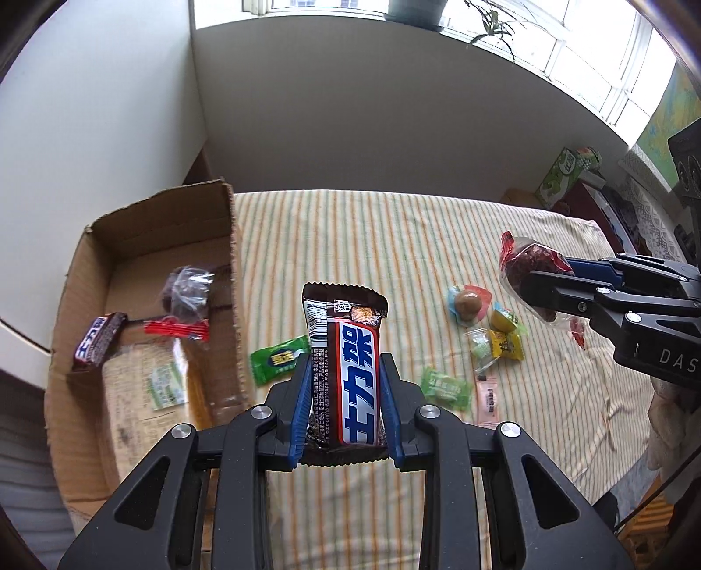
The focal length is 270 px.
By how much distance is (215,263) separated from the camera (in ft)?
0.72

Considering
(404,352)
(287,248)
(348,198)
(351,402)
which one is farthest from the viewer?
(348,198)

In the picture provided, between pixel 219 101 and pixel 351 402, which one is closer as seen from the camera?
pixel 351 402

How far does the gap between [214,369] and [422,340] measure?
16.3cm

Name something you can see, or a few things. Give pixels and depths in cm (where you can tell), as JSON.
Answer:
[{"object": "clear twist-wrapped dark sweet", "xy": [186, 290]}, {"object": "flat pale packet", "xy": [145, 390], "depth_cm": 12.9}, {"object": "pink sachet", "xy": [489, 401], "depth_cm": 18.3}, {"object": "dark chocolate bar", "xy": [99, 342]}, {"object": "striped cloth", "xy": [394, 246], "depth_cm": 25.5}, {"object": "green candy", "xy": [278, 360], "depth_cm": 18.6}]

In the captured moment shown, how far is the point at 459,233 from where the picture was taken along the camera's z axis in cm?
27.4

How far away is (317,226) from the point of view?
0.26 metres

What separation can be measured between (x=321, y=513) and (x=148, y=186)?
498 millimetres

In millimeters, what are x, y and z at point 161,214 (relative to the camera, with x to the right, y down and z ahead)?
(-167, -69, 197)

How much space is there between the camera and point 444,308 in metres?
0.23

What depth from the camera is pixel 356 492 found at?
0.478ft

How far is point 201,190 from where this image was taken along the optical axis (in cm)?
19.4

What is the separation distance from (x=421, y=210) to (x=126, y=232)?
0.31 metres

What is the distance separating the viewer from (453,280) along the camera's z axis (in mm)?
243

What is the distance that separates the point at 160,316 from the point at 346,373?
18.1 cm

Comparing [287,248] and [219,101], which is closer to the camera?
[287,248]

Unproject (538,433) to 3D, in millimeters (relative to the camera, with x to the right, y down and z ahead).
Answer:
(175, 129, 170)

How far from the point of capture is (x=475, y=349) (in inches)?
8.10
